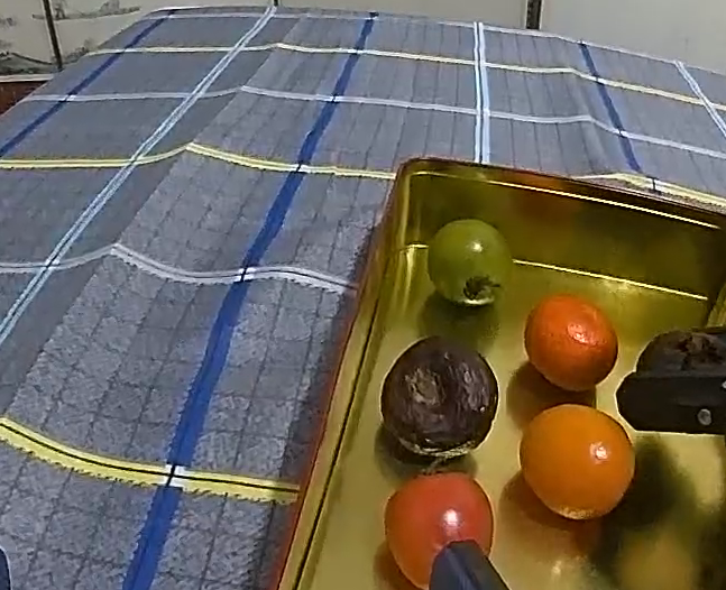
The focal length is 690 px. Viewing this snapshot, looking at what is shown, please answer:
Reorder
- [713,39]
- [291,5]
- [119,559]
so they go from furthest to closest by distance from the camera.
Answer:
[291,5]
[713,39]
[119,559]

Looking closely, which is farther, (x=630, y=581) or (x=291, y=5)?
(x=291, y=5)

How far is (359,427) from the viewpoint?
0.241 metres

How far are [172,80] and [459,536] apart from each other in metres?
0.436

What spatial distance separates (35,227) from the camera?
342mm

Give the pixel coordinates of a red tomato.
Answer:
(439,527)

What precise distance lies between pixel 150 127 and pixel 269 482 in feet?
0.976

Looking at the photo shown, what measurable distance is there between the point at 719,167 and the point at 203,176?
35.1cm

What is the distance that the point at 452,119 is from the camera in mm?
457

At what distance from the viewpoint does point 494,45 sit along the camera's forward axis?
59.7cm

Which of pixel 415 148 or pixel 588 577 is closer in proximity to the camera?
pixel 588 577

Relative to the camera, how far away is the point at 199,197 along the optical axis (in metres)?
0.354

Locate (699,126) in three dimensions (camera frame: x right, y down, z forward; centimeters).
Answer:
(27.4, -13.7, 49.6)

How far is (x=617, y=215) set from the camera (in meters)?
0.298

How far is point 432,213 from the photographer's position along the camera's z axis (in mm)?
311

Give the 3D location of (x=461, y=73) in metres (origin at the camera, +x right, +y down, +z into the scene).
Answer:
(0.084, -0.176, 0.532)

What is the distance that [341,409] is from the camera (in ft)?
0.653

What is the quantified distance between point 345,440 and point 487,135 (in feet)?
0.897
